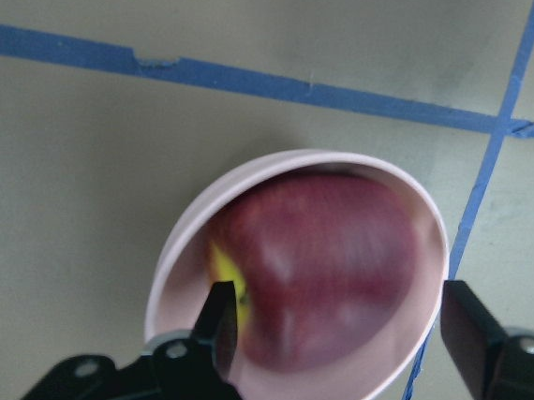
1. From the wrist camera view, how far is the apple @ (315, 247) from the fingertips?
2.1 cm.
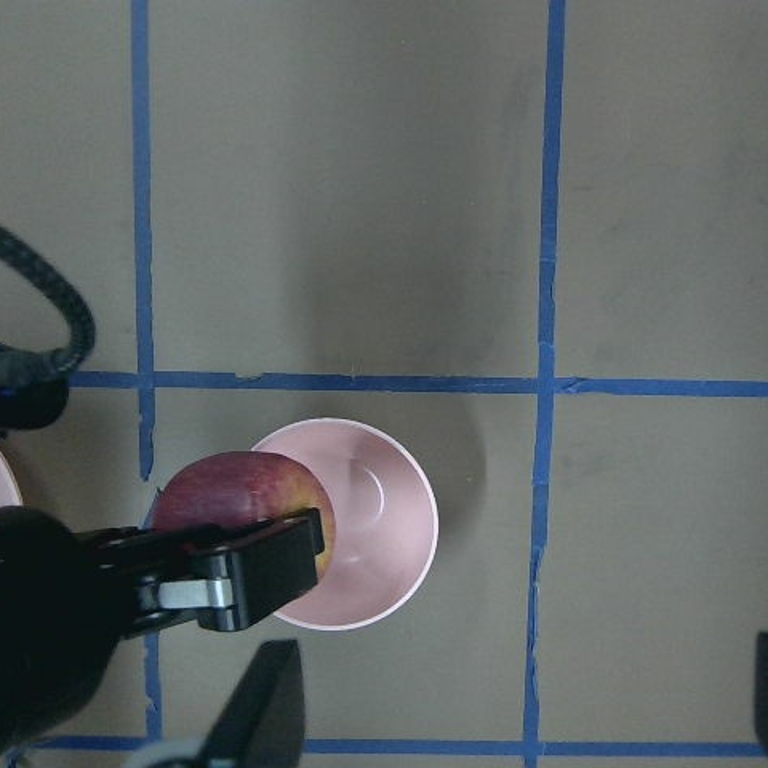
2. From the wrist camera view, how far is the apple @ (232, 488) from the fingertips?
20.3 cm.
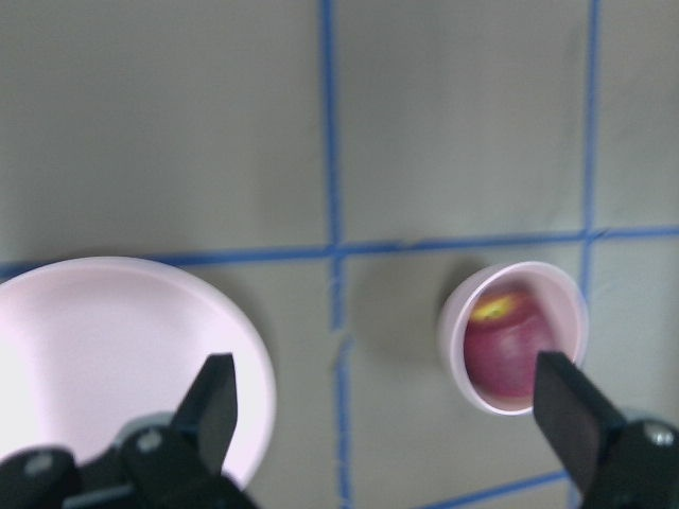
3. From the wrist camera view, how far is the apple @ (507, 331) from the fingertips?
25.0 cm.
